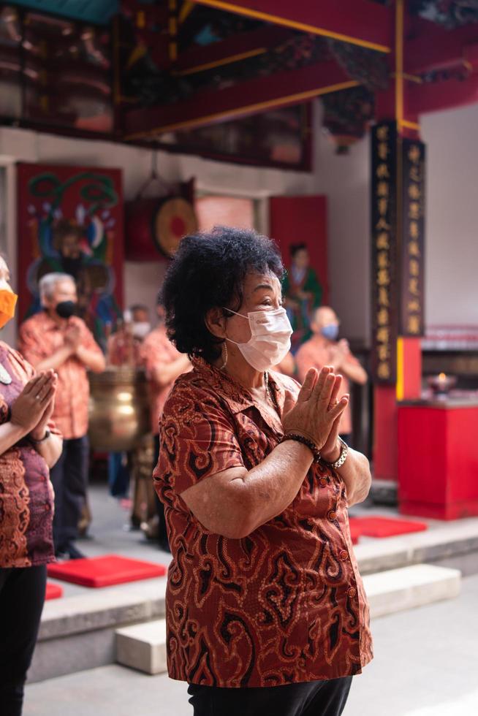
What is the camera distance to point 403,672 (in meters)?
3.36

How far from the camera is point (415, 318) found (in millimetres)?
5895

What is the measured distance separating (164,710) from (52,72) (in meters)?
5.66

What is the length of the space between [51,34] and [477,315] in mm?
4291

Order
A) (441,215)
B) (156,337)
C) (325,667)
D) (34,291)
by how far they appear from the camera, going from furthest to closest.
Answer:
(441,215), (34,291), (156,337), (325,667)

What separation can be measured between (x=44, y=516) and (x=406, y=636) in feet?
6.81

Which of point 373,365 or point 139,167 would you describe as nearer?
point 373,365

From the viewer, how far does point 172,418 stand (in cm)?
151

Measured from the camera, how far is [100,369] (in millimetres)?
4523

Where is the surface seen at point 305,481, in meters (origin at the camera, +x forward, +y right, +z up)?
(1.52, 0.11, -0.20)

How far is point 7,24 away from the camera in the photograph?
7.16 meters

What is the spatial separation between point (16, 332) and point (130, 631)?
4.11 metres

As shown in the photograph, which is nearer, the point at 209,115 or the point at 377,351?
the point at 377,351

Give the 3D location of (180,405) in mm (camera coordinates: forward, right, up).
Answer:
(1510, -93, -77)

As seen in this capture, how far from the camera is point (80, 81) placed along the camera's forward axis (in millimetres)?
7582

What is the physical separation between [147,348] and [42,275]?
2.84m

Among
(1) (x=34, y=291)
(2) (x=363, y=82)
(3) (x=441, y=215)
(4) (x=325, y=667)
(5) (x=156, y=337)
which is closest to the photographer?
(4) (x=325, y=667)

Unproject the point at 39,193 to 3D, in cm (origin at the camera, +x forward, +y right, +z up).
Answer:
(721, -153, 125)

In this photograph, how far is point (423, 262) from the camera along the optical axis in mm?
5906

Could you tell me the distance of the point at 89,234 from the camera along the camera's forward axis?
748 cm

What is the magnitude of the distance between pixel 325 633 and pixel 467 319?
7.22 metres

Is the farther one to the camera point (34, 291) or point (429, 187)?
point (429, 187)

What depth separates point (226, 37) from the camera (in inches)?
286
